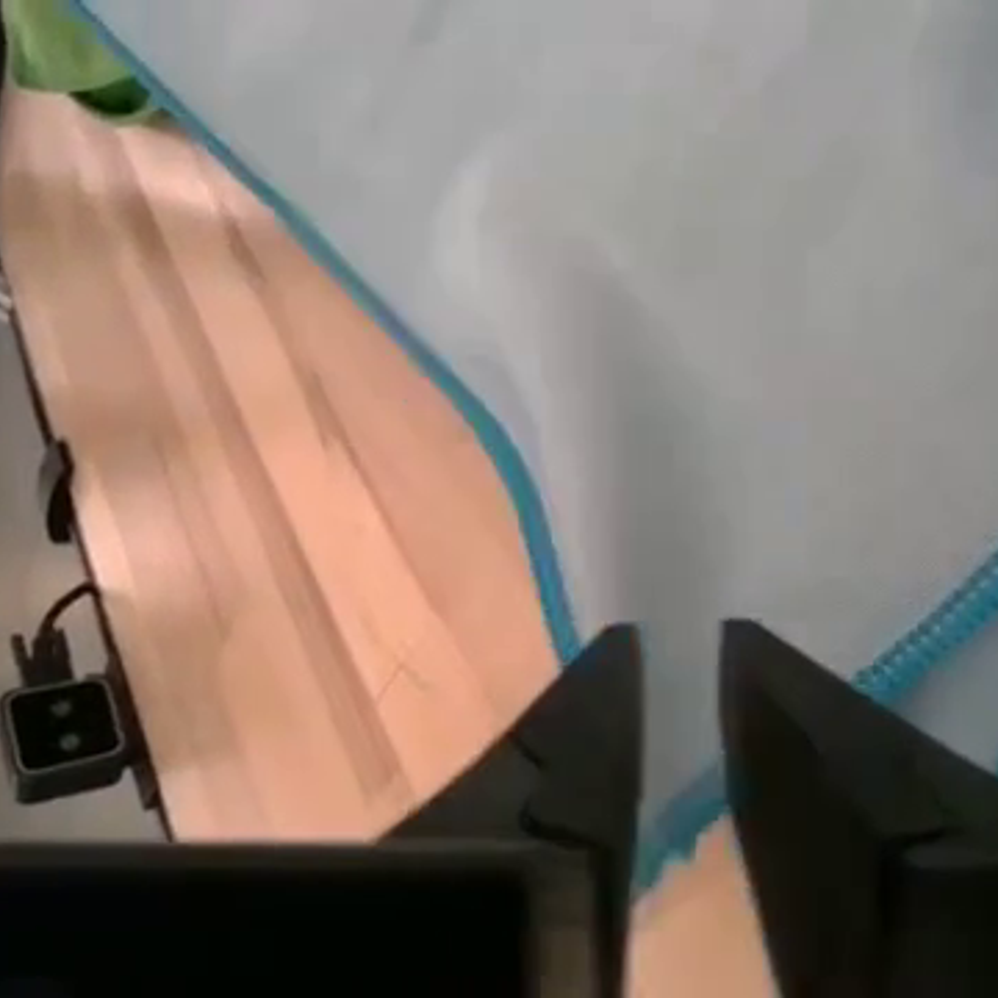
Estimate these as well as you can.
The horizontal offset in the image from the tool tip to the lime green towel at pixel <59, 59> is 229 millimetres left.
Measured along the approach axis, the fingertips are short of the lime green towel by 315 millimetres.
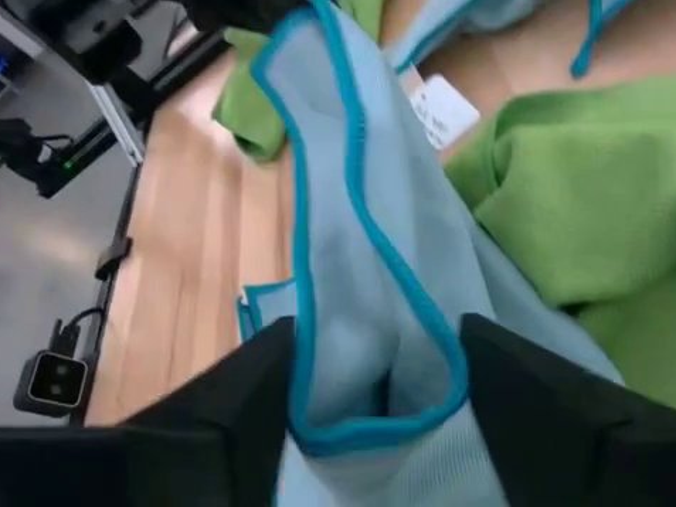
The horizontal offset in the image from the tool tip to the white tag at pixel <448, 115> is 68 millimetres right.
Measured along the approach axis, the fingertips are short of the white tag at pixel <448, 115> by 221 millimetres.
